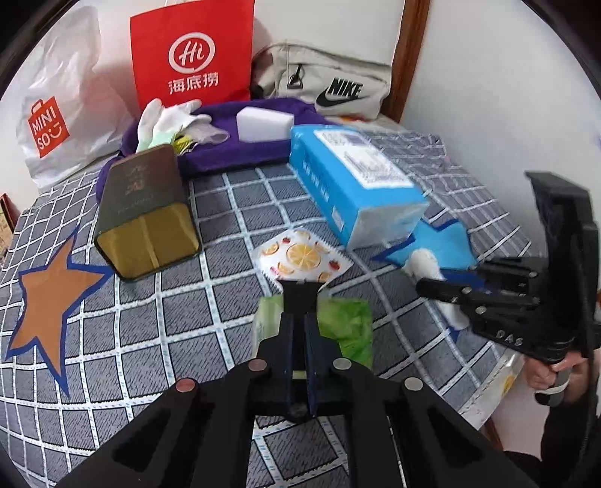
The spot at column 352, row 176 and the white sponge at column 265, row 124 differ in depth, and the closer of them is the spot at column 352, row 176.
The camera is separated from the purple tray at column 225, row 157 by 9.6 inches.
The purple tray at column 225, row 157 lies at a distance from the white sponge at column 265, row 124 of about 3.3 inches.
The camera depth at the spot at column 337, row 440 is 4.4 inches.
Measured from the camera, the spot at column 135, row 413 is 4.0 inches away.
